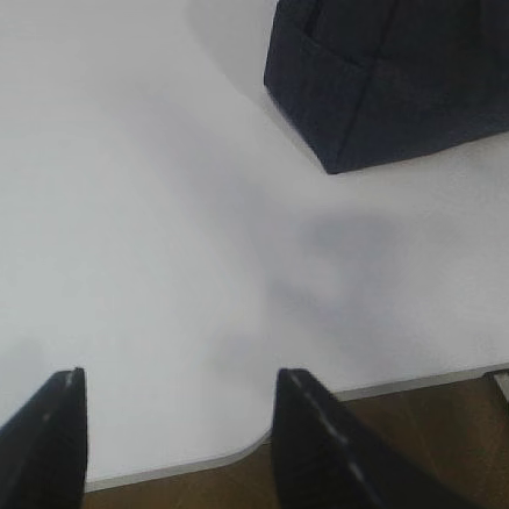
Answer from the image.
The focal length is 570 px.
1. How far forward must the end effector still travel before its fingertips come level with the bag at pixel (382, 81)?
The bag at pixel (382, 81): 0.320 m.
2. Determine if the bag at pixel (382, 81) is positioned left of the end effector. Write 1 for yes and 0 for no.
0
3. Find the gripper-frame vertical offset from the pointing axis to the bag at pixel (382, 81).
The bag at pixel (382, 81) is 0.048 m up.
